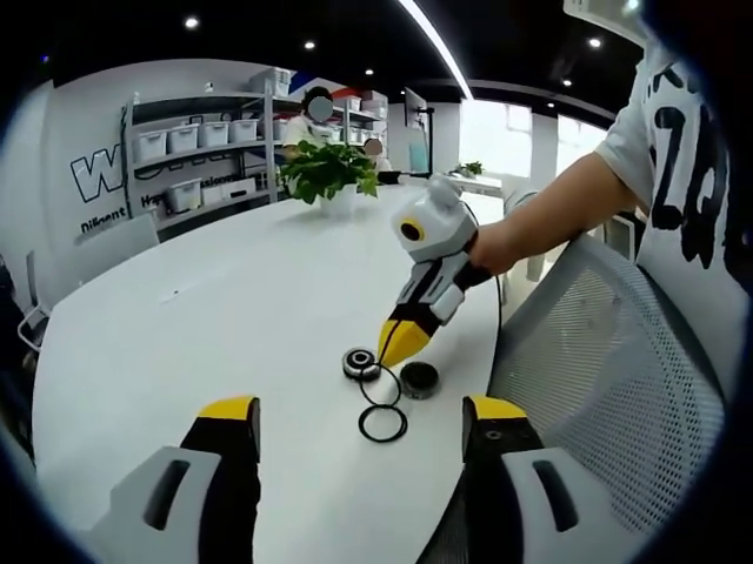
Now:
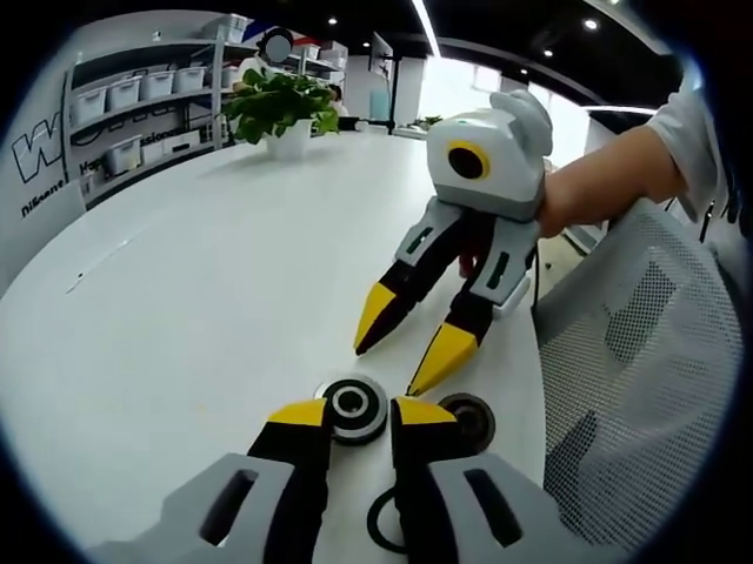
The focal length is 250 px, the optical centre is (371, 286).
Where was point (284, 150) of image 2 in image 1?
[334, 209]
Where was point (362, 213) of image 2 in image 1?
[390, 264]
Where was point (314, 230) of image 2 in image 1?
[356, 277]
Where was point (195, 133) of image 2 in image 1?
[251, 180]
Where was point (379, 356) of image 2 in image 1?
hidden
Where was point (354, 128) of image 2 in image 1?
[397, 182]
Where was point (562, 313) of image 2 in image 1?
[520, 327]
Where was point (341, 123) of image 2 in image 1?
[385, 179]
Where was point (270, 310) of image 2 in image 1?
[325, 320]
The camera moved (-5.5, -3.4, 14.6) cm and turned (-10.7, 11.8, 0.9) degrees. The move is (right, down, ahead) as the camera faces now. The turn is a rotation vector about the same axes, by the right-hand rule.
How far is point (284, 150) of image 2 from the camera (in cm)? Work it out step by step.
Same point in image 1: (334, 209)
Lens distortion: too large to triangulate
Estimated depth ≈ 63.4 cm
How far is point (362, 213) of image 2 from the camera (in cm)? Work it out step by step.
Same point in image 1: (390, 264)
Lens distortion: small
Without the rotation = (390, 264) rotated by (10.7, -11.8, -0.9) degrees = (337, 215)
Parallax in x = 337 - 362 = -25 px
Pixels from centre = 337 - 371 = -34 px
Depth = (focal length * move right - pixels from centre * move ahead) / parallax = (250 * (-5.5) - (-34) * 14.6) / (-25) = (-1375 - (-496.4)) / (-25) = -878.6 / (-25) = 35.1 cm
